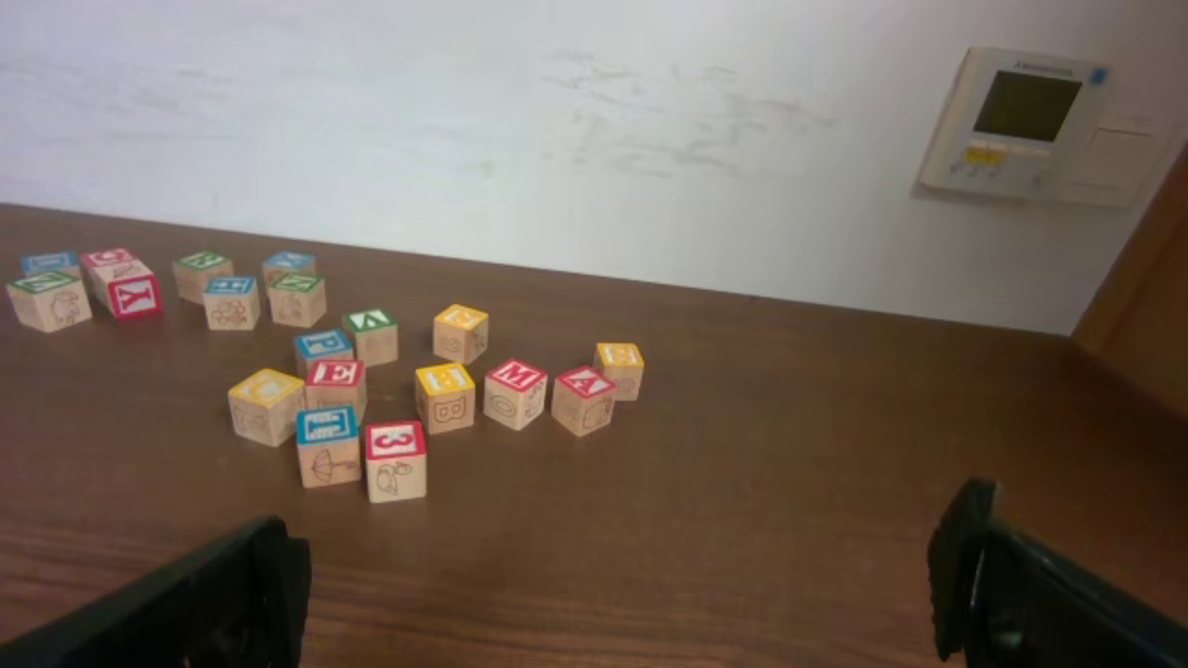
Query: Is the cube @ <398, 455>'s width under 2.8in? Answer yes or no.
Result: Yes.
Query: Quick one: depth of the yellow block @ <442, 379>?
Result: About 15.0in.
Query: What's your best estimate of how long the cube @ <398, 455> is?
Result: About 1.7in.
